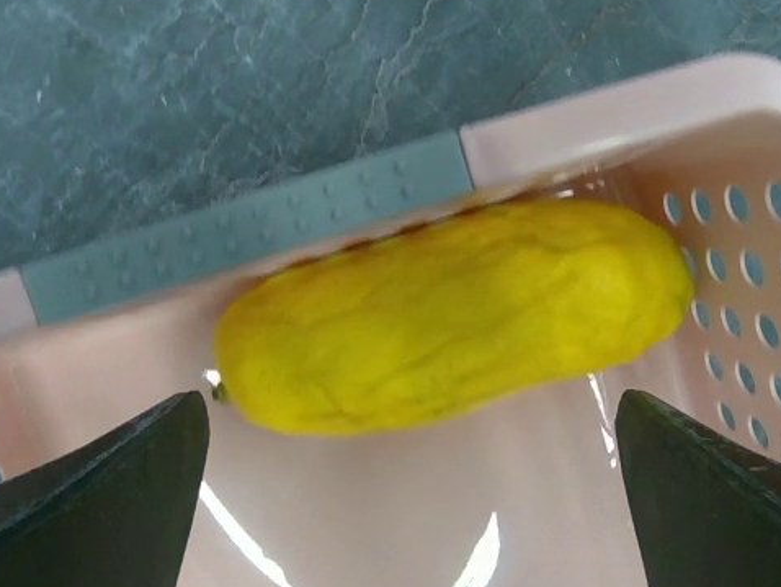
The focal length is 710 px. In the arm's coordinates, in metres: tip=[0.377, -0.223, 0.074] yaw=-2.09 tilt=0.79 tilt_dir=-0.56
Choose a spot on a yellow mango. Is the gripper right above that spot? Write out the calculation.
Yellow mango: at (523, 295)
Spot straight below the gripper: (410, 390)
Gap right in the image: about 0.026 m
Gap up in the image: about 0.022 m
Image right, in the arm's axes = (cos(yaw), sin(yaw)) = (cos(-2.09), sin(-2.09)) = (-0.496, -0.868)
Image up, in the arm's axes = (-sin(yaw), cos(yaw)) = (0.868, -0.496)
Move = gap right * image right + gap up * image up = 0.026 * (-0.496, -0.868) + 0.022 * (0.868, -0.496) = (0.006, -0.033) m
Target = tip + move = (0.377, -0.223) + (0.006, -0.033) = (0.383, -0.256) m
Distance to move = sqrt(0.006^2 + (-0.033)^2) = 0.034 m
Lined up (within 0.02 m)? 0.034 >= 0.02, so no
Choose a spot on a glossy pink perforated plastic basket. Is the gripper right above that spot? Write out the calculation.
Glossy pink perforated plastic basket: at (412, 576)
Spot straight below the gripper: (410, 390)
Gap right in the image: about 0.001 m
Gap up in the image: about -0.068 m
Image right, in the arm's axes = (cos(yaw), sin(yaw)) = (cos(-2.09), sin(-2.09)) = (-0.496, -0.868)
Image up, in the arm's axes = (-sin(yaw), cos(yaw)) = (0.868, -0.496)
Move = gap right * image right + gap up * image up = 0.001 * (-0.496, -0.868) + (-0.068) * (0.868, -0.496) = (-0.060, 0.033) m
Target = tip + move = (0.377, -0.223) + (-0.060, 0.033) = (0.317, -0.190) m
Distance to move = sqrt((-0.060)^2 + 0.033^2) = 0.068 m
Lined up (within 0.02 m)? 0.068 >= 0.02, so no
